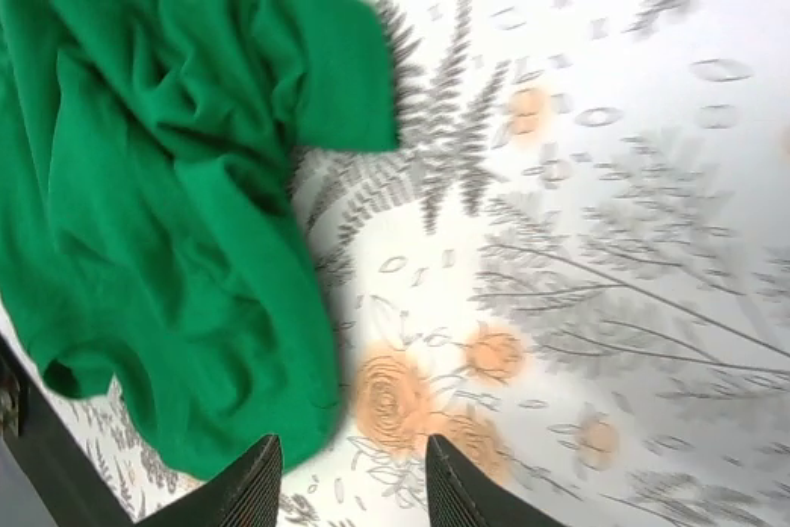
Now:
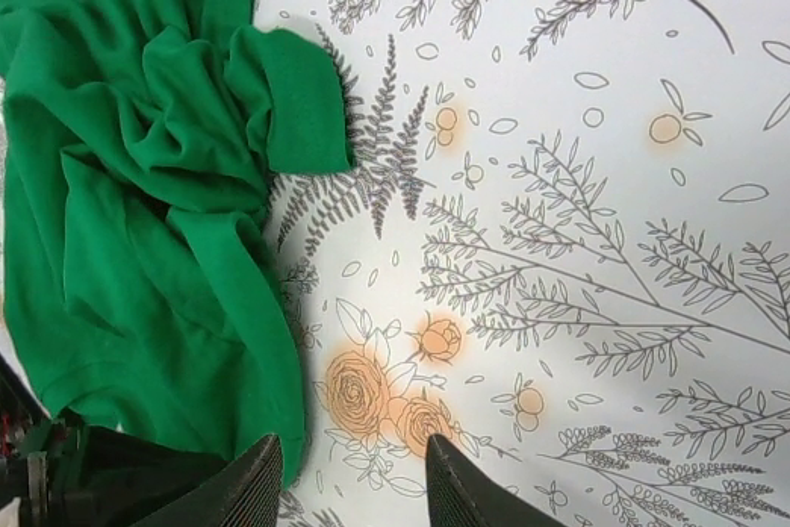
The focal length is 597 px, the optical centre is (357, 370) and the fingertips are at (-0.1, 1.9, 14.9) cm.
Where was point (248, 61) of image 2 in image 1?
[281, 15]
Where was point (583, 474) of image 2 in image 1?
[656, 524]
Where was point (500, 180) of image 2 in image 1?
[586, 182]
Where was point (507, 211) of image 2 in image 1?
[590, 218]
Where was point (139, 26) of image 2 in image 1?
out of view
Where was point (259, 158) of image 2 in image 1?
[285, 129]
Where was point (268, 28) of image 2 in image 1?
out of view
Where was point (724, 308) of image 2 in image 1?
out of view
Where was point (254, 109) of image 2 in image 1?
[284, 73]
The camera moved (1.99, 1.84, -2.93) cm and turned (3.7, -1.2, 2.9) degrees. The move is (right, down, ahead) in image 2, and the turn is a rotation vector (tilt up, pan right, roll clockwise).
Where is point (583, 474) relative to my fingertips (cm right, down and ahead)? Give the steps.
Match in image 1: (656, 524)
Lens distortion: small
Corrected for the turn = (656, 524) rotated by (-3.7, 1.2, -2.9) degrees = (686, 552)
Disparity in x = 686 − 583 = 103 px
Pixels from centre = 686 − 357 = 329 px
Depth = (focal length × move right − pixels from centre × move ahead) ÷ disparity = (597 × 1.99 − 329 × (-2.93)) ÷ 103 = (1188.03 − (-963.97)) ÷ 103 = 2152 ÷ 103 = 20.9 cm
Right of the camera = (x − centre x) × depth ÷ focal length = (583 − 357) × 20.9 ÷ 597 = 7.9 cm
Down from the camera = (y − centre y) × depth ÷ focal length = (474 − 370) × 20.9 ÷ 597 = 3.6 cm
Offset = (right, down, depth) − fingertips = (7.9, 3.6, 20.9) − (-0.1, 1.9, 14.9) = (8.0, 1.7, 6.0) cm
Between the fingers? no
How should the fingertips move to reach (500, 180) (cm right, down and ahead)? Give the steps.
Match in image 1: (586, 182)
Lens distortion: small
Corrected for the turn = (586, 182) rotated by (-3.7, 1.2, -2.9) degrees = (587, 211)
Disparity in x = 587 − 500 = 87 px
Pixels from centre = 587 − 357 = 230 px
Depth = (focal length × move right − pixels from centre × move ahead) ÷ disparity = (597 × 1.99 − 230 × (-2.93)) ÷ 87 = (1188.03 − (-673.9)) ÷ 87 = 1861.93 ÷ 87 = 21.4 cm
Right of the camera = (x − centre x) × depth ÷ focal length = (500 − 357) × 21.4 ÷ 597 = 5.1 cm
Down from the camera = (y − centre y) × depth ÷ focal length = (180 − 370) × 21.4 ÷ 597 = -6.8 cm
Offset = (right, down, depth) − fingertips = (5.1, -6.8, 21.4) − (-0.1, 1.9, 14.9) = (5.2, -8.7, 6.5) cm
Between the fingers? no
